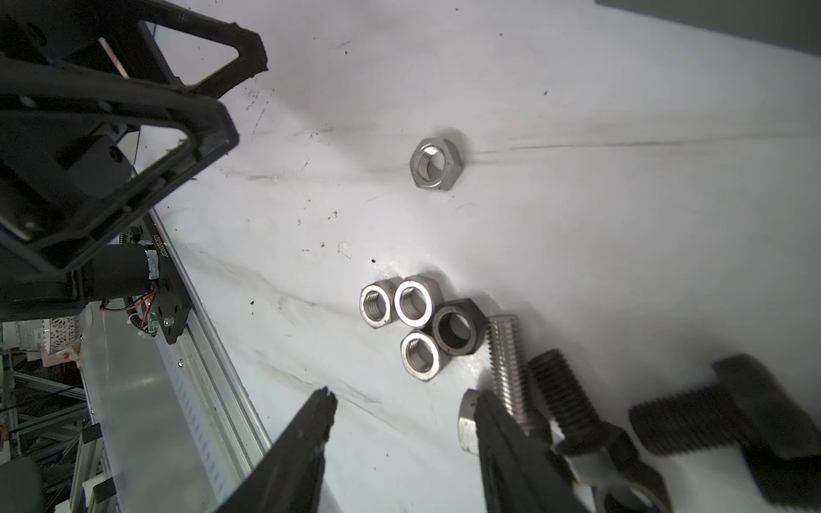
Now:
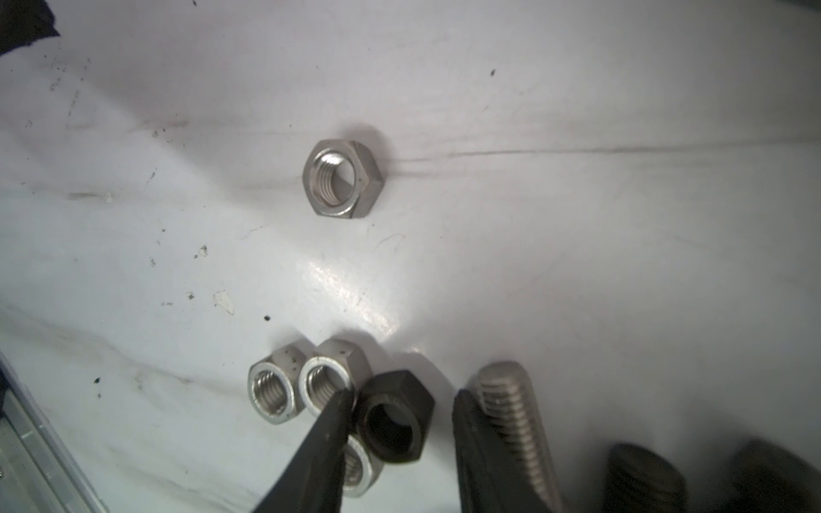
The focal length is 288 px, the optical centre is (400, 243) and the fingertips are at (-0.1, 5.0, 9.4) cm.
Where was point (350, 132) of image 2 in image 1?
[443, 134]
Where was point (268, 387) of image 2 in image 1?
[373, 302]
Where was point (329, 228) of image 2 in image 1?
[422, 199]
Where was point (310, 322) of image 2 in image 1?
[403, 263]
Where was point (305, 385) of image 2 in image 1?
[399, 301]
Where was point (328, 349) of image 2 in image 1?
[415, 279]
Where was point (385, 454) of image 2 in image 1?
[450, 349]
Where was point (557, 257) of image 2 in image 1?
[584, 219]
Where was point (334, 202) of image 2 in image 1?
[428, 179]
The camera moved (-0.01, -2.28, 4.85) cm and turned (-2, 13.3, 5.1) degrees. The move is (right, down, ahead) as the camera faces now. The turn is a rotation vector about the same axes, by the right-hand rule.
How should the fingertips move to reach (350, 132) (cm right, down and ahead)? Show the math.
Same point in image 1: (443, 134)
Lens distortion: small
With the camera's turn undone = (443, 134) rotated by (2, -13.3, -5.1) degrees = (366, 122)
Shift in x = 366 − 350 = 16 px
Pixels from centre = 366 − 400 = -34 px
Depth = (focal length × move right − pixels from centre × move ahead) ÷ shift = (288 × (-0.01) − (-34) × 4.85) ÷ 16 = (-2.88 − (-164.9)) ÷ 16 = 162.02 ÷ 16 = 10.1 cm
Right of the camera ≈ -1.7 cm
Down from the camera ≈ -3.6 cm
From the fingertips = (right, down, depth) − fingertips = (-1.7, -3.6, 10.1) − (-0.1, 5.0, 9.4) = (-1.6, -8.6, 0.7) cm
If I closed now, would that point be between the fingertips? no
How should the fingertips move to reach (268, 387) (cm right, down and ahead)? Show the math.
Same point in image 1: (373, 302)
Lens distortion: small
With the camera's turn undone = (373, 302) rotated by (2, -13.3, -5.1) degrees = (309, 299)
Shift in y = 299 − 387 = -88 px
Pixels from centre = 299 − 243 = 56 px
Depth = (focal length × move down − pixels from centre × move ahead) ÷ shift = (288 × (-2.28) − 56 × 4.85) ÷ (-88) = (-656.64 − 271.6) ÷ (-88) = -928.24 ÷ (-88) = 10.5 cm
Right of the camera ≈ -4.9 cm
Down from the camera ≈ 5.0 cm
From the fingertips = (right, down, depth) − fingertips = (-4.9, 5.0, 10.5) − (-0.1, 5.0, 9.4) = (-4.8, 0.0, 1.1) cm
If I closed now, would that point be between the fingertips? maybe
